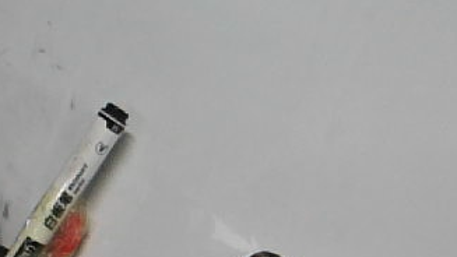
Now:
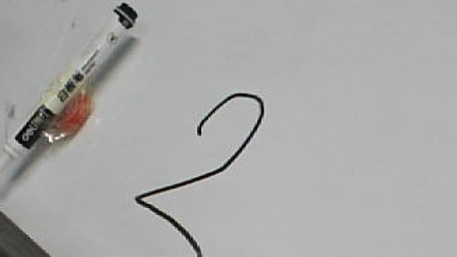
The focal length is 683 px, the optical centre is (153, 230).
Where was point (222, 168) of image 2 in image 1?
out of view
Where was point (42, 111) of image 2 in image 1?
[29, 243]
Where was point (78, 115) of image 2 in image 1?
[72, 241]
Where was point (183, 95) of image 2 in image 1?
[200, 237]
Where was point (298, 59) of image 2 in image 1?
[344, 220]
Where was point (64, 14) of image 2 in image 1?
[62, 87]
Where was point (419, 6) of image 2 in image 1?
out of view
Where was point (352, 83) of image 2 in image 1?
out of view
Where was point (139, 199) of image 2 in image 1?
out of view
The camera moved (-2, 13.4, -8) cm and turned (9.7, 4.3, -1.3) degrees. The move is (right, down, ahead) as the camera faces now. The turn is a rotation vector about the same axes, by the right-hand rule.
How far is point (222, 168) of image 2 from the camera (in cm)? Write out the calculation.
Same point in image 1: out of view, so can't triangulate
Depth by eye: about 35.8 cm
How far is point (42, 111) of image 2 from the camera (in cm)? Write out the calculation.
Same point in image 1: (29, 243)
Lens distortion: small
Corrected for the turn = (29, 243) rotated by (-9.7, -4.3, 1.3) degrees = (-29, 358)
Disparity in y = 358 - 111 = 247 px
Pixels from centre = 358 - 230 = 128 px
Depth = (focal length * move down - pixels from centre * move ahead) / disparity = (683 * 13.4 - 128 * (-8)) / 247 = (9152.2 - (-1024)) / 247 = 10176.2 / 247 = 41.2 cm
